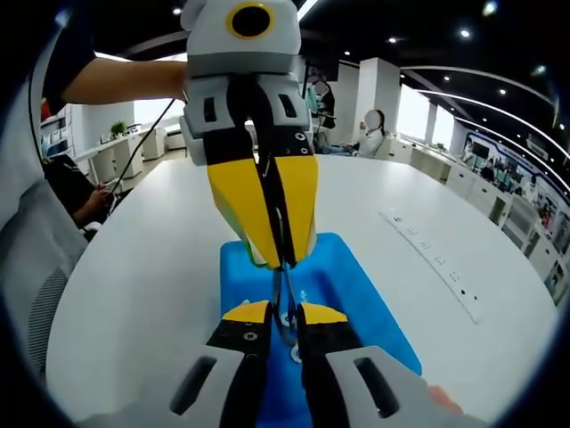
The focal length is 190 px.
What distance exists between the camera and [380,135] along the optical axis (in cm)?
171.2

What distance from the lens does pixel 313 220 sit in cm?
8.2

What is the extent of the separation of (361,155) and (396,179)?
1414 mm

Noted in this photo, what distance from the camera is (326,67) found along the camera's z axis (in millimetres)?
1272

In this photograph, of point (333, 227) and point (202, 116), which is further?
point (333, 227)

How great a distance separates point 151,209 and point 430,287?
492 mm

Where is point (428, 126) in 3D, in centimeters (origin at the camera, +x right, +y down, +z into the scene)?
(406.1, -259.9, 375.1)

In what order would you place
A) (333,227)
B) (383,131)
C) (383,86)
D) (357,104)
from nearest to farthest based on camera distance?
1. (333,227)
2. (383,131)
3. (383,86)
4. (357,104)

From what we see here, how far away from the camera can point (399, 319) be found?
0.16m

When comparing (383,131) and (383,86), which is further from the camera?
(383,86)

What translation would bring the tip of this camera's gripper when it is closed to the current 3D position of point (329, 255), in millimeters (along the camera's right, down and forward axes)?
(43, -20, 73)

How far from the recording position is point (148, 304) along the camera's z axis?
0.15m

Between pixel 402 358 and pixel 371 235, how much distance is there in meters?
0.22

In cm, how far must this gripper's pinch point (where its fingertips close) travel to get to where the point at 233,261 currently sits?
7.5

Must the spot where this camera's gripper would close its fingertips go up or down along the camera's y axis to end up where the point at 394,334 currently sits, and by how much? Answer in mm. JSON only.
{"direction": "down", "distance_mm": 25}

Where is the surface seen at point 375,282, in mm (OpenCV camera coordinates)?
(110, 80, 204)

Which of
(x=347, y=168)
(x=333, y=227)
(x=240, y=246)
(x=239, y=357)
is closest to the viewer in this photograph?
(x=239, y=357)

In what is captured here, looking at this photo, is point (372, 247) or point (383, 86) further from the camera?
point (383, 86)

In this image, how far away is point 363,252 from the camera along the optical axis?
0.823 feet

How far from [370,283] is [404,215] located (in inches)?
11.54

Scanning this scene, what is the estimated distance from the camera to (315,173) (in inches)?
3.36

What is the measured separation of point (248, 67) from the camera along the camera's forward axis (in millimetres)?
97

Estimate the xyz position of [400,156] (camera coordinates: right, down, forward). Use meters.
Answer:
(1.807, -0.964, 2.487)

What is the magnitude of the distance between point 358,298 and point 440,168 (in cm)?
312.4

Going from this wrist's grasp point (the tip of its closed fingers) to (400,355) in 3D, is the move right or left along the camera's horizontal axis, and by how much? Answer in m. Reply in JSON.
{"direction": "right", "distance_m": 0.078}

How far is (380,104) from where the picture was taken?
9.730ft

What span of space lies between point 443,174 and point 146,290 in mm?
3373
